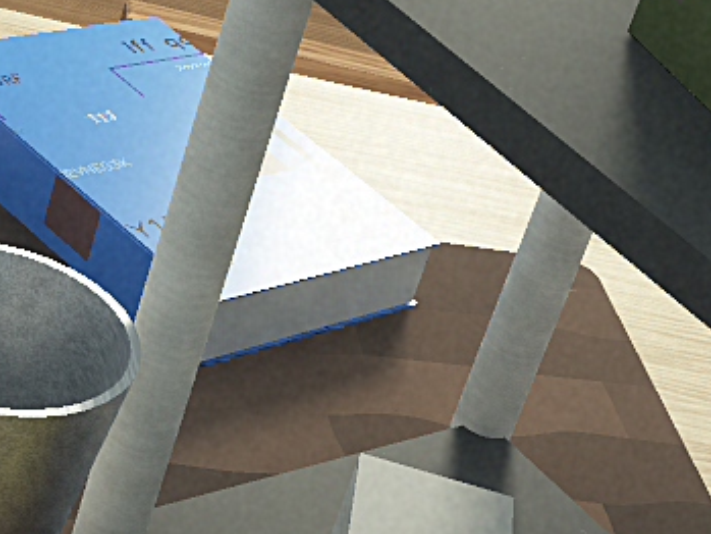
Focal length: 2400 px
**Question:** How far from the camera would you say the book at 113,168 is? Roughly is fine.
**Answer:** 90 centimeters.

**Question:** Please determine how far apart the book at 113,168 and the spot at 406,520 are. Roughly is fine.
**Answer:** 25 centimeters.

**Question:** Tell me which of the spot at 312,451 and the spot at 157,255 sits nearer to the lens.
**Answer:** The spot at 157,255.

